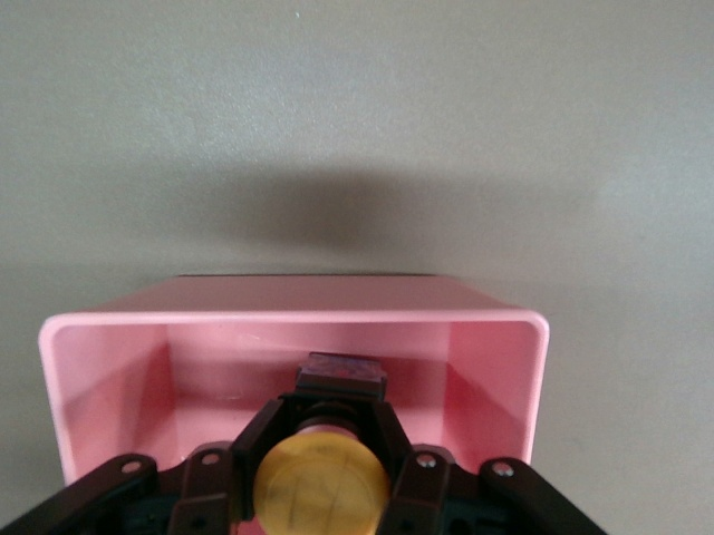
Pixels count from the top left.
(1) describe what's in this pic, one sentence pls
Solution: A black gripper with a round yellow piece in the middle is over an open pink bin on a plain grey surface.
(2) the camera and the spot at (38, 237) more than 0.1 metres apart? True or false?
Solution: True
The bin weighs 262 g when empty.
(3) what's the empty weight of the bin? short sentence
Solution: The bin weighs 262 g empty.
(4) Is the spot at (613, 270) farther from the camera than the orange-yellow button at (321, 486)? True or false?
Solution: True
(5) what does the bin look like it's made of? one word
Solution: Plastic
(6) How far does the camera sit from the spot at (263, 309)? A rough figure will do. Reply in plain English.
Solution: 0.13 metres.
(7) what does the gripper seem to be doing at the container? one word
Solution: Reaching
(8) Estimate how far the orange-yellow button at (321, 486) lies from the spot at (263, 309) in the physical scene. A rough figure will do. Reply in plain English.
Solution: 0.05 metres or so.
